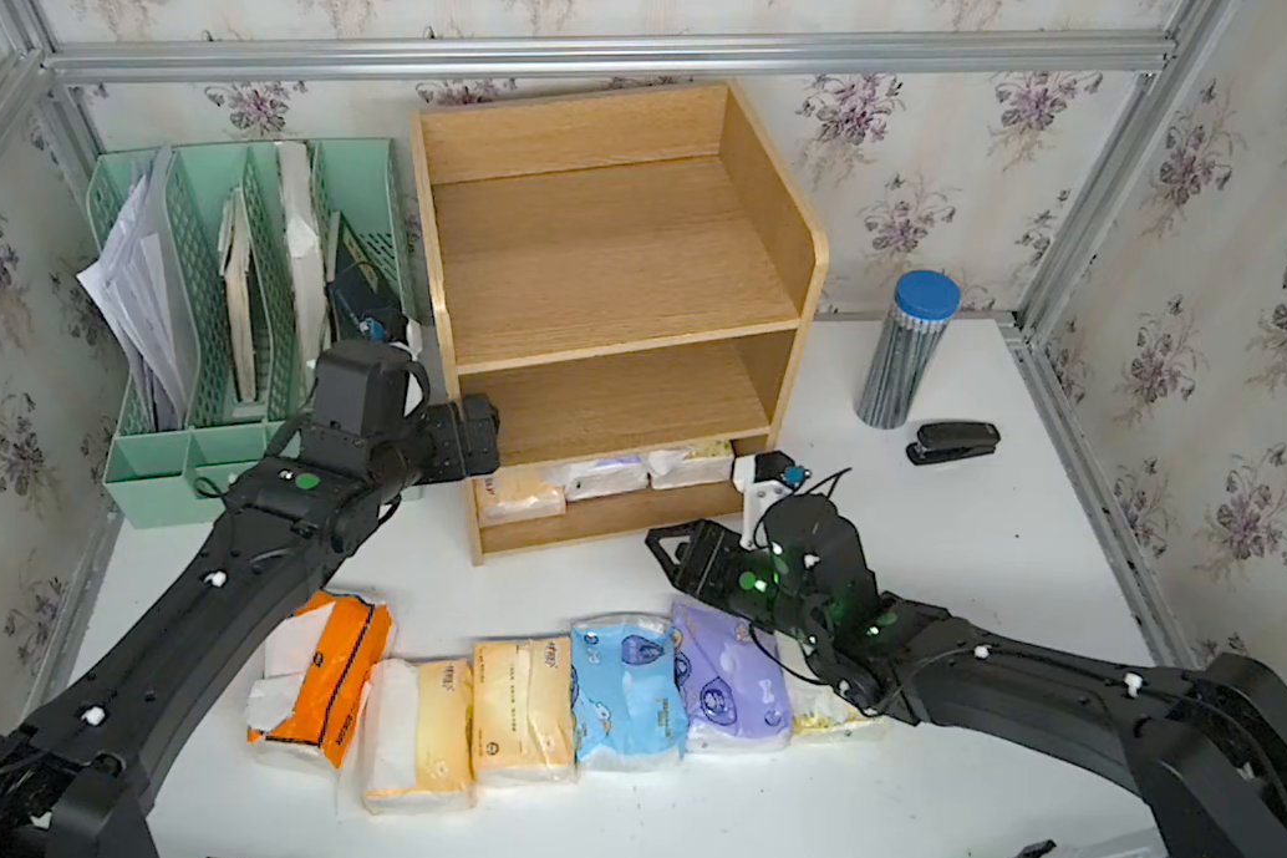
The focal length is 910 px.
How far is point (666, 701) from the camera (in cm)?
84.3
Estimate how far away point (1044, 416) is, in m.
1.151
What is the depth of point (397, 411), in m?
0.656
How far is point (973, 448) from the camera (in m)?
1.083
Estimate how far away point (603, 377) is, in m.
0.943
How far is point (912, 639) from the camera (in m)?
0.640
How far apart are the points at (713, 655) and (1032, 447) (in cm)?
52.4
